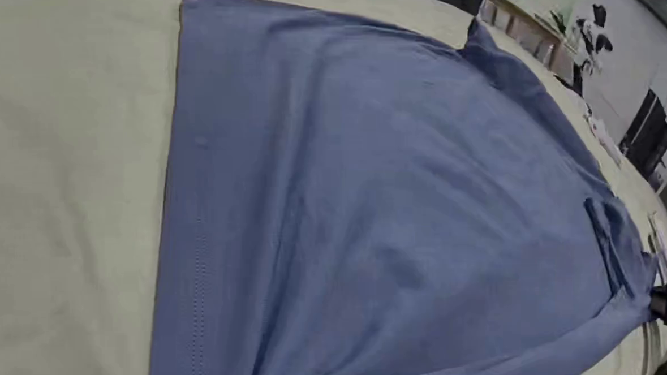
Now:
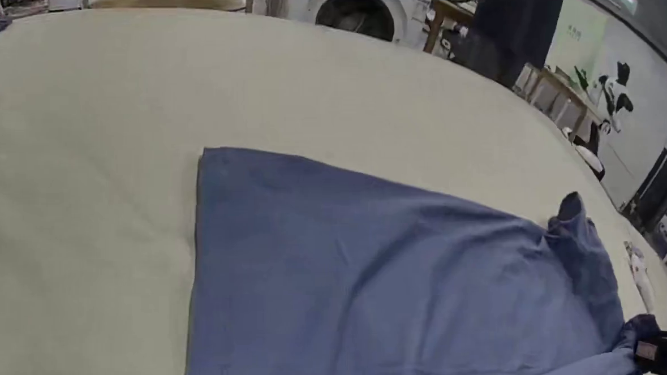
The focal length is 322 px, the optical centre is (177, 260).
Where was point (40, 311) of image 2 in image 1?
[96, 45]
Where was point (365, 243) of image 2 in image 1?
[287, 22]
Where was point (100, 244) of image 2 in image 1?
[128, 28]
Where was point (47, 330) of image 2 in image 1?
[101, 49]
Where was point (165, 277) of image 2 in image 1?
[167, 32]
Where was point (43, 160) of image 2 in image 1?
[85, 14]
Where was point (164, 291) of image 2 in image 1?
[168, 34]
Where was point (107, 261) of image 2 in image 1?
[134, 30]
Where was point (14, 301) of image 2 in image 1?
[79, 46]
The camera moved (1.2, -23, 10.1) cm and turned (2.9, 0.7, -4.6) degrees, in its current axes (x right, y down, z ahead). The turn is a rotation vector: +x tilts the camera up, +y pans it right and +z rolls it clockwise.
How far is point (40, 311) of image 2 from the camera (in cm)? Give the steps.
In image 1: (96, 45)
Lens distortion: too large to triangulate
Depth by eye ≈ 17.1 cm
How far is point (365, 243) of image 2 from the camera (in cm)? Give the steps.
In image 1: (287, 22)
Lens distortion: too large to triangulate
Depth by eye ≈ 19.6 cm
